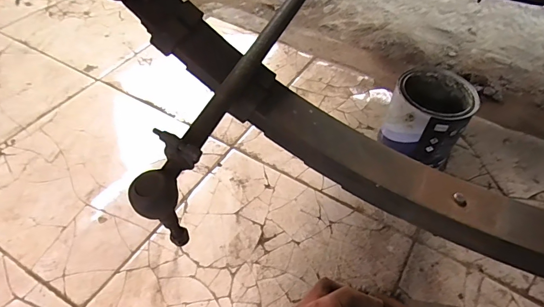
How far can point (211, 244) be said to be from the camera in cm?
64.9

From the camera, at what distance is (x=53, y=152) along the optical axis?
740 millimetres

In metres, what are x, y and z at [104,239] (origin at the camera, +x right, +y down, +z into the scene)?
(-0.285, 0.145, 0.633)

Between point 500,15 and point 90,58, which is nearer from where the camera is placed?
point 90,58

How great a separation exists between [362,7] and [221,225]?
0.819 metres

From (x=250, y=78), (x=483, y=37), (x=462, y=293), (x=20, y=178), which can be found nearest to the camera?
(x=250, y=78)

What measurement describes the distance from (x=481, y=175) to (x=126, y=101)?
77.8 centimetres

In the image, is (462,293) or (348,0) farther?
(348,0)

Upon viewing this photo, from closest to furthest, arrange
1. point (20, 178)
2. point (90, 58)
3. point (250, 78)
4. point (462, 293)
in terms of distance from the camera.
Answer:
point (250, 78) < point (462, 293) < point (20, 178) < point (90, 58)

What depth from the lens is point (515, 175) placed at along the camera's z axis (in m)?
0.758

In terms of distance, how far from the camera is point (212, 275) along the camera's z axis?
0.615m

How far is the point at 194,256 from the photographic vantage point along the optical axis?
632 millimetres

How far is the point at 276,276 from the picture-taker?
618 millimetres

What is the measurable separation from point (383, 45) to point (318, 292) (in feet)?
2.630

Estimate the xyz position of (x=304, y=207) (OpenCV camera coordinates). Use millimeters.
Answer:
(61, 103, 705)

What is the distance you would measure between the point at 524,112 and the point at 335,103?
452 mm

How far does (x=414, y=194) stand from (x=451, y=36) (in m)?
0.831

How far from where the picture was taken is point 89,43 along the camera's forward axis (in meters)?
0.958

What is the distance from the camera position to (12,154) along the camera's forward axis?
72.9cm

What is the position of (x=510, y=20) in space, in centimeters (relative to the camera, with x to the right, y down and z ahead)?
(74.0, -41.1, 116.0)

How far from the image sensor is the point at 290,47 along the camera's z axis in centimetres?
101.4

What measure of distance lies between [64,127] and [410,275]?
0.732 meters

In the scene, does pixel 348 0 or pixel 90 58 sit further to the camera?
pixel 348 0
